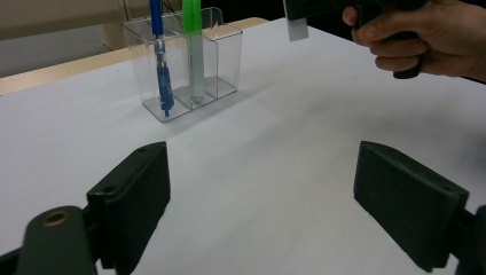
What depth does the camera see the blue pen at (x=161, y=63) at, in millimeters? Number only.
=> 256
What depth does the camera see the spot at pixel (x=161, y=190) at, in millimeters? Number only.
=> 87
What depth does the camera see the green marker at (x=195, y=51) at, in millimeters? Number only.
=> 276
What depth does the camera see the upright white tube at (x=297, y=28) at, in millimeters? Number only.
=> 252
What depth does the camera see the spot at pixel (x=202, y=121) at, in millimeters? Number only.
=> 313
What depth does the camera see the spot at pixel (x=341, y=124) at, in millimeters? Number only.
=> 329
